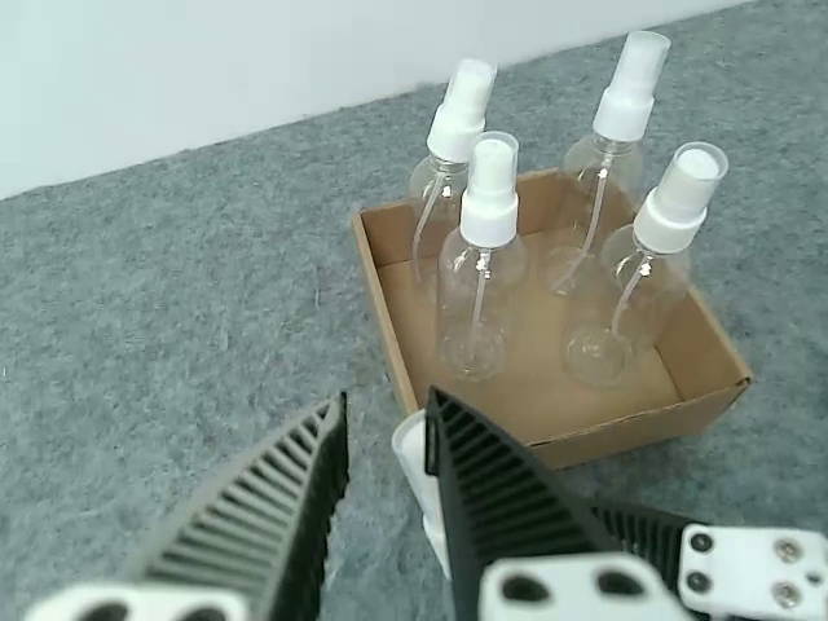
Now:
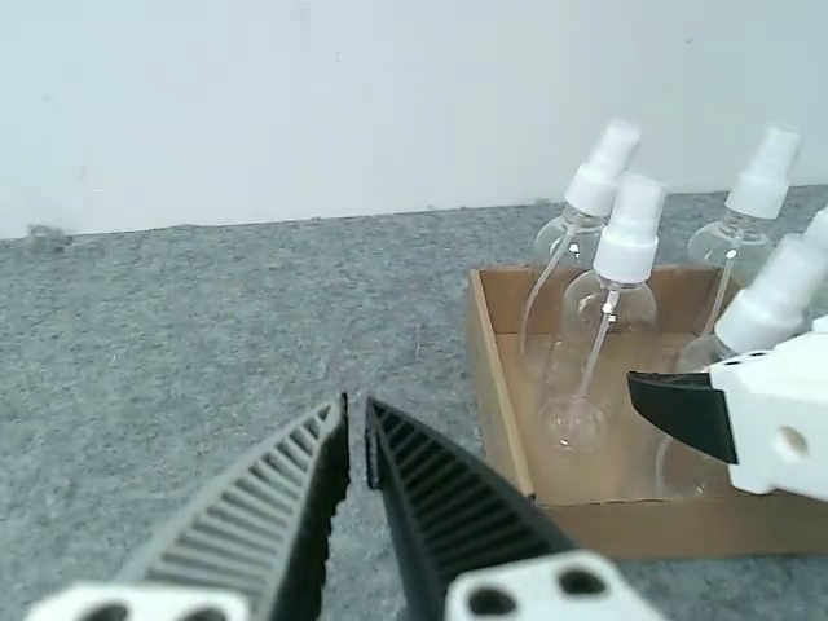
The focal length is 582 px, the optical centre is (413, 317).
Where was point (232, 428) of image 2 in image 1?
[147, 424]
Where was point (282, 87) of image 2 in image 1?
[94, 14]
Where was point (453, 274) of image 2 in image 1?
[341, 198]
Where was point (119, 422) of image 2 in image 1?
[31, 442]
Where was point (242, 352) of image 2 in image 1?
[138, 336]
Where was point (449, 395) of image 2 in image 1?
[355, 342]
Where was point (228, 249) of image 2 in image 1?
[94, 210]
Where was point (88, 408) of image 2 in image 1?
out of view
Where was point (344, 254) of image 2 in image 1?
[223, 193]
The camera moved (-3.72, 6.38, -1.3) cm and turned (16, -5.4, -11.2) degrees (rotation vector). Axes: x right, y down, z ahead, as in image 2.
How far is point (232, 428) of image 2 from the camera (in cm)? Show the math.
Match in image 1: (147, 424)
Lens distortion: small
Corrected for the turn = (147, 424) rotated by (-16, 5.4, 11.2) degrees = (160, 543)
Disparity in y = 543 - 428 = 115 px
Pixels from centre = 543 - 317 = 226 px
Depth = (focal length · move down - pixels from centre · move ahead) / disparity = (582 · 6.38 - 226 · (-1.3)) / 115 = (3713.16 - (-293.8)) / 115 = 4006.96 / 115 = 34.8 cm
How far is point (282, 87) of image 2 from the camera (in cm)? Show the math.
Match in image 1: (94, 14)
Lens distortion: small
Corrected for the turn = (94, 14) rotated by (-16, 5.4, 11.2) degrees = (231, 164)
Disparity in y = 164 - 87 = 77 px
Pixels from centre = 164 - 317 = -153 px
Depth = (focal length · move down - pixels from centre · move ahead) / disparity = (582 · 6.38 - (-153) · (-1.3)) / 77 = (3713.16 - 198.9) / 77 = 3514.26 / 77 = 45.6 cm
